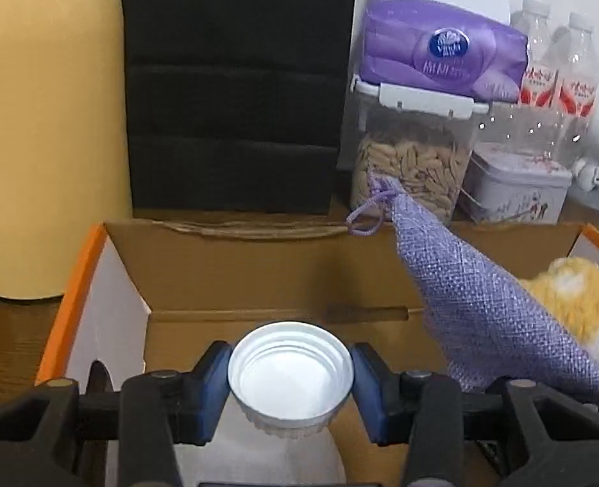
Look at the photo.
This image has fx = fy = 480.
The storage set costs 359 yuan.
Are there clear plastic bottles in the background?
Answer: Yes, clear plastic bottles stand at the upper right.
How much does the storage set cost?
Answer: 359 yuan
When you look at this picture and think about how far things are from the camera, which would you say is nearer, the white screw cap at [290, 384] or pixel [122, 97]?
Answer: the white screw cap at [290, 384]
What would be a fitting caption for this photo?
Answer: A robot gripper holds a small white round object over an open cardboard box.
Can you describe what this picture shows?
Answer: A gripper holds a white, ridged round item above an open box with purple woven fabric in it, while bottles, a tissue pack and a clear container stand behind.
